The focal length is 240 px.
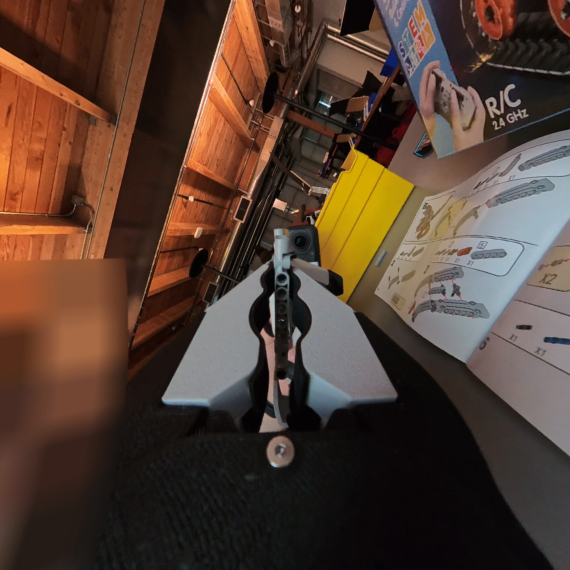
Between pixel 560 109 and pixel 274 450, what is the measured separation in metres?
0.167

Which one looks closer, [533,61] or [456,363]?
[533,61]

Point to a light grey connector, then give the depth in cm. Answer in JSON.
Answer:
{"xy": [281, 246], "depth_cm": 12.7}

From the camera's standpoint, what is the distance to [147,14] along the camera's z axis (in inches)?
92.00

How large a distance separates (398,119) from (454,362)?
3.848 meters

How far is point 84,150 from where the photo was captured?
105.72 inches

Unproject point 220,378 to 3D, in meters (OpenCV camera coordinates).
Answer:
(-0.019, 0.027, 0.069)

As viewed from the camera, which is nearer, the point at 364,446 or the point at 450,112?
the point at 364,446

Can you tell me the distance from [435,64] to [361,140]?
4.379 m

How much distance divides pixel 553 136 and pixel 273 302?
0.166 m

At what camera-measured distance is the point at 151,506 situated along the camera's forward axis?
0.043 meters

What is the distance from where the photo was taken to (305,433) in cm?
5.4

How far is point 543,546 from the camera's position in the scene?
0.247 ft

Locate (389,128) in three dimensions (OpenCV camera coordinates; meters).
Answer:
(1.375, -2.062, 3.143)

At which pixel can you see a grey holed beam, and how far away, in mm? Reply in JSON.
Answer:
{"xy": [282, 324], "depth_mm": 128}

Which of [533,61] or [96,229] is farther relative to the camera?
[96,229]

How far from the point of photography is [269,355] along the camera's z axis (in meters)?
0.223

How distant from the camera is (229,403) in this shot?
66 mm

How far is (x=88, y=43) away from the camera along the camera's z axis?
2.291 metres

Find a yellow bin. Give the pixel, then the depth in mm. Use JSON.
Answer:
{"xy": [361, 215], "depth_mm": 350}
